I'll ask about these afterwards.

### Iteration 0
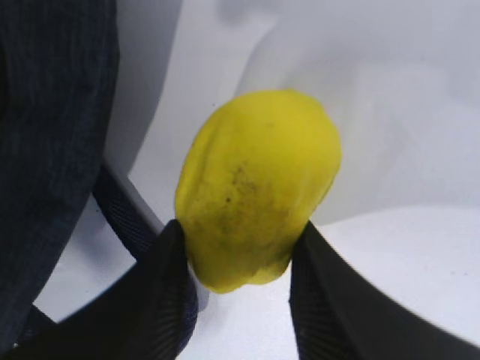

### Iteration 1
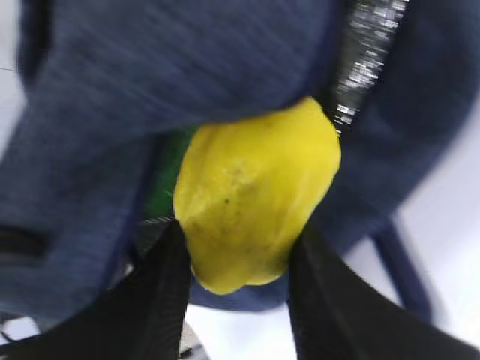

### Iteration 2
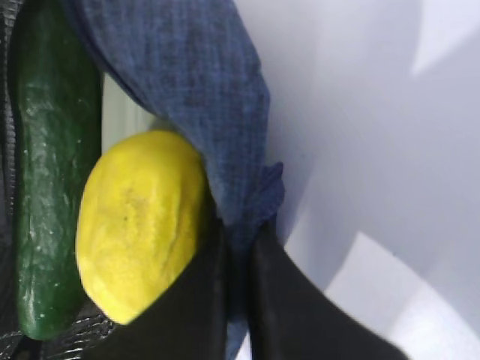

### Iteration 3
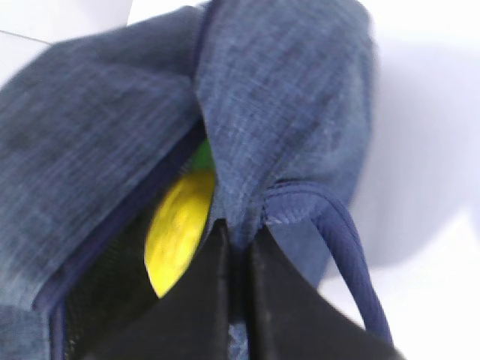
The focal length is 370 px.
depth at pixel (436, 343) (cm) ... 21.8
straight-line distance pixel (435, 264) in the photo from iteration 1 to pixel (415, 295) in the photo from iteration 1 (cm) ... 2.1
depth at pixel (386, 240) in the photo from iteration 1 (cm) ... 21.4
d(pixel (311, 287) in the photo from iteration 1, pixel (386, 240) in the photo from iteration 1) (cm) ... 14.8
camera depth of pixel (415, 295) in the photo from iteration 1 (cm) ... 20.1
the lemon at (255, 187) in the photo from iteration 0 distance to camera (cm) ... 10.3
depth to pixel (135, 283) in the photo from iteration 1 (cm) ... 8.0
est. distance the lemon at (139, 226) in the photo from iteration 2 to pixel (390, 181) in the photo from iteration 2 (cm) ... 8.1
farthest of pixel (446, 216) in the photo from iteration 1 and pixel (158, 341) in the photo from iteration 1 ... pixel (446, 216) in the photo from iteration 1
